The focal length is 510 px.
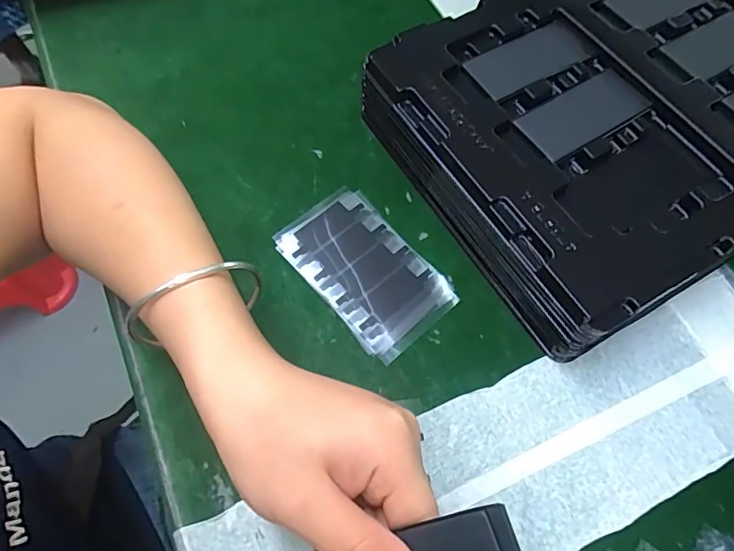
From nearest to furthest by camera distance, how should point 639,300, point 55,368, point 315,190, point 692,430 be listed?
point 639,300, point 692,430, point 315,190, point 55,368

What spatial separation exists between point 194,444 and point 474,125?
0.768 feet

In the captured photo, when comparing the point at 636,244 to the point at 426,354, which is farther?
the point at 426,354

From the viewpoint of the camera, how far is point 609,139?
29.1cm

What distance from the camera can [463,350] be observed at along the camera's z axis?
291 mm

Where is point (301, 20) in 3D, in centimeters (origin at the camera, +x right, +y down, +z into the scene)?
(-5.3, -20.5, 40.7)

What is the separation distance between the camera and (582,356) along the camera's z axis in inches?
11.28

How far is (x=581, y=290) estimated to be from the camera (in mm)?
247

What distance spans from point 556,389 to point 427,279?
0.095 meters

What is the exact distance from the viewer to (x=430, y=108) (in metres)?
0.297

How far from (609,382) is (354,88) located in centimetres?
26.1

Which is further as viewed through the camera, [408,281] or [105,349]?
[105,349]

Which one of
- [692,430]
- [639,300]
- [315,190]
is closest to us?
[639,300]

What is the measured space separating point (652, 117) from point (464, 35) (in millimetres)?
125

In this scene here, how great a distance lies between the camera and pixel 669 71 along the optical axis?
31.1cm

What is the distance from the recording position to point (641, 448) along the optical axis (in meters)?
0.267

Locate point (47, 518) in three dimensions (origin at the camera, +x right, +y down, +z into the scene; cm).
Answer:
(-15.3, 11.6, 24.2)

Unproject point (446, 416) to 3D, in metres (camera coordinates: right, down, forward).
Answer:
(0.043, 0.077, 0.275)

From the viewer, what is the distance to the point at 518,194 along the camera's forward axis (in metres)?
0.268

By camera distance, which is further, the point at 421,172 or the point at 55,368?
the point at 55,368

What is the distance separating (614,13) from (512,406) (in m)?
0.268

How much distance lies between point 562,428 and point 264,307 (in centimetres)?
18.1

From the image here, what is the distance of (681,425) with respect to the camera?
0.271m
